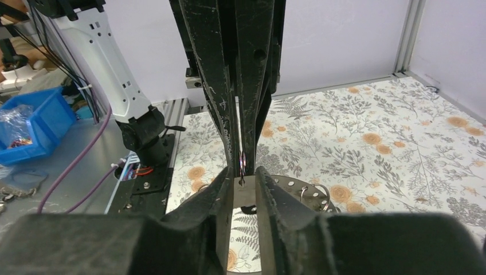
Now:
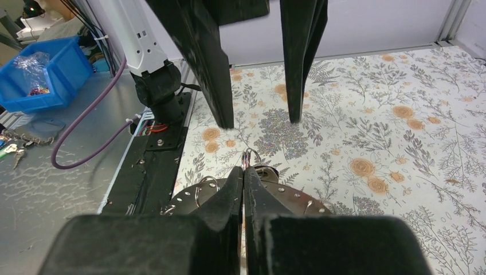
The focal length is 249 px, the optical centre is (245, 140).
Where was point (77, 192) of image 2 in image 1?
hidden
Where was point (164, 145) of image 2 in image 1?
[151, 188]
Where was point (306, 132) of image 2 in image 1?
[286, 164]
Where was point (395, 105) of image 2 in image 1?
[364, 133]
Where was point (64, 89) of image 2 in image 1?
[47, 139]
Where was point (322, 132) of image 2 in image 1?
[301, 163]
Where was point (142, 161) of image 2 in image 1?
[129, 206]
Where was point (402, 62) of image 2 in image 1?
[366, 93]
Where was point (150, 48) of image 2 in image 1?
[135, 96]
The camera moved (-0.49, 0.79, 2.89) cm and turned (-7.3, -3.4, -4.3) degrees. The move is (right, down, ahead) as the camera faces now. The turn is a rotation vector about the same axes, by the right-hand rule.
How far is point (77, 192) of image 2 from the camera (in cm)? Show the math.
Match in image 1: hidden, so can't triangulate
Depth by eye ≈ 47.1 cm
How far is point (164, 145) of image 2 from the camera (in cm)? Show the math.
Match in image 1: (151, 188)
Lens distortion: small
Corrected for the turn = (151, 188) rotated by (7.3, 3.4, 4.3) degrees = (167, 149)
Disparity in y = 149 - 145 = 4 px, too small to triangulate
Depth by eye ≈ 52.2 cm
